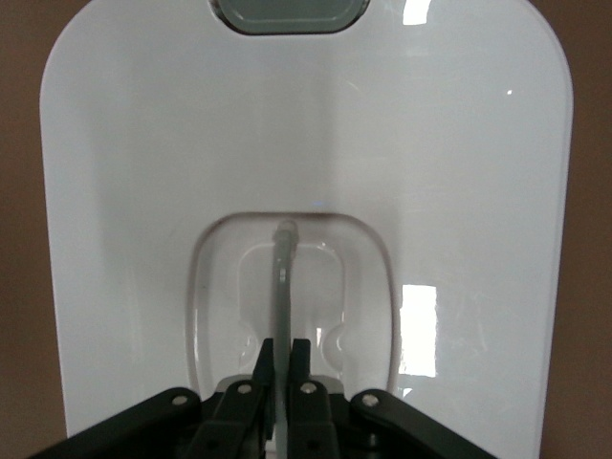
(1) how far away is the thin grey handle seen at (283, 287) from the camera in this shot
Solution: 0.17 m or so.
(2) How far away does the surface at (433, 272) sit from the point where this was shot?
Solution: Its depth is about 0.17 m.
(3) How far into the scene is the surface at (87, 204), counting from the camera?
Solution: Looks like 0.18 m.
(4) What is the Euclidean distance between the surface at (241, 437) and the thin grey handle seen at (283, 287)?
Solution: About 0.08 m.
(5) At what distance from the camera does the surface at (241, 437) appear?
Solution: About 0.09 m from the camera.
